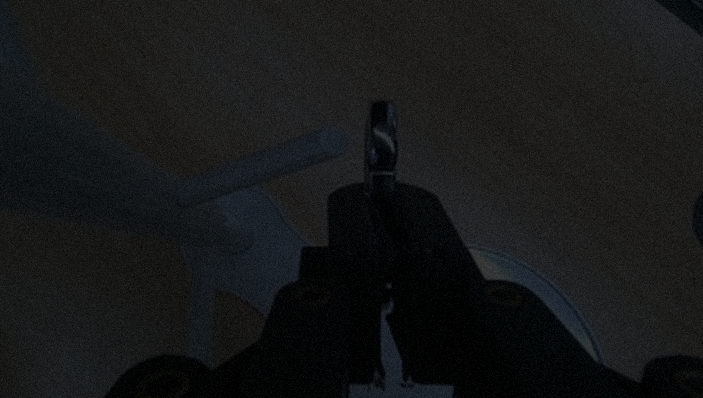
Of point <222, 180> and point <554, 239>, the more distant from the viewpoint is point <554, 239>.
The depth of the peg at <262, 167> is one hundred five millimetres.
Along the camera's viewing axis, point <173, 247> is two hundred fifty-six millimetres out.
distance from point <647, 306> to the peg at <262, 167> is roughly two hundred fifty-three millimetres
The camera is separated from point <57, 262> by two hundred fifty-two millimetres.
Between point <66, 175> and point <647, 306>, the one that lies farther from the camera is point <647, 306>.
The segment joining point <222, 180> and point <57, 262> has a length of one hundred ninety-eight millimetres.
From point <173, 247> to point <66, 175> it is one hundred ninety-four millimetres.
